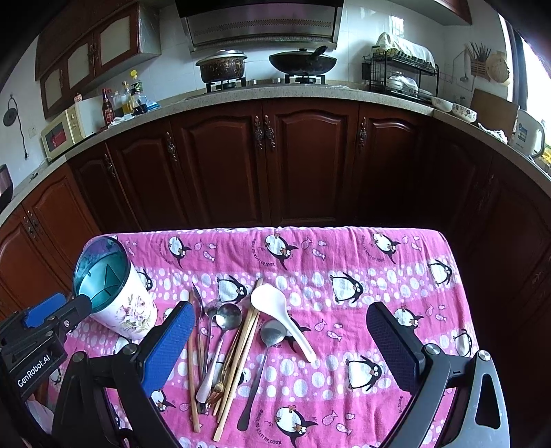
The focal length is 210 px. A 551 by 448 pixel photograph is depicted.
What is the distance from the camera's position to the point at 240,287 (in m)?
0.345

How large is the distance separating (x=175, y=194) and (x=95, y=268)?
79.1cm

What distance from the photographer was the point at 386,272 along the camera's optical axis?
0.329 metres

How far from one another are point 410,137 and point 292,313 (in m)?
0.967

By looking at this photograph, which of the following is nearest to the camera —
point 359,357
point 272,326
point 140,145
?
point 359,357

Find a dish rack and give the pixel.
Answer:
[401,78]

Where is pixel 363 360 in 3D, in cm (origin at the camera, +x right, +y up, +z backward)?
(11.9, -16.0, -24.5)

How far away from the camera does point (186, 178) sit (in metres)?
0.908

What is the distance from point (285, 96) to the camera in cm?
66.4

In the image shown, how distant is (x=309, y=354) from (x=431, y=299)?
228mm

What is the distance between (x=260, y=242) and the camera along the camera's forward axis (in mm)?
360

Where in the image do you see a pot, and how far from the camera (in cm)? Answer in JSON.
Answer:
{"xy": [222, 67], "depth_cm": 68.8}

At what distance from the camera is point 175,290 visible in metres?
0.348

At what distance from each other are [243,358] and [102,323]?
0.220 m

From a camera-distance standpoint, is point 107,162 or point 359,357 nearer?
point 359,357

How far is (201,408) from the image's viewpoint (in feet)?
0.673

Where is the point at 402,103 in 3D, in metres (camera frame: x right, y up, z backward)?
(0.534, 0.601, -0.641)

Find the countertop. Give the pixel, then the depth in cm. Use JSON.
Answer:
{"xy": [310, 92], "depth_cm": 65.1}

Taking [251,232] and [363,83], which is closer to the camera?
[251,232]

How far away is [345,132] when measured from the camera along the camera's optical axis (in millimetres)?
776
